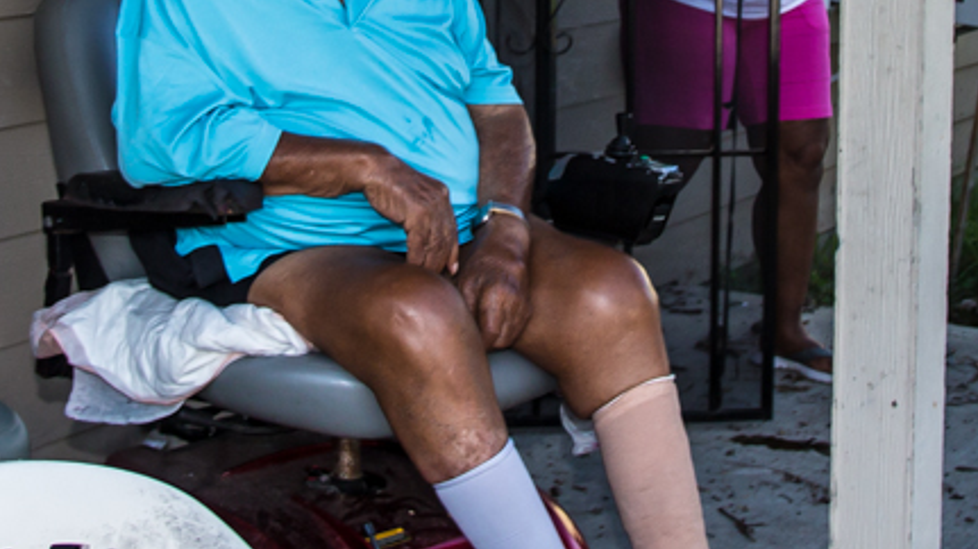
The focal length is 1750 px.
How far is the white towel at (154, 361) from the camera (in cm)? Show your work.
Endpoints: (66, 414), (284, 318)
Actual size ≈ 30.5 cm
Size in pixels = √((284 - 66)² + (414 - 318)²) = 238 px
Distance = focal length · actual size / size in pixels = 1750 · 30.5 / 238 = 224.3 cm
